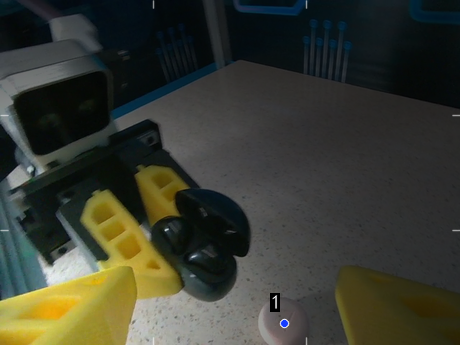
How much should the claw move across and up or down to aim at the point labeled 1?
Right: 1.9 inches, down: 6.9 inches

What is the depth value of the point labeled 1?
Roughly 10.6 inches

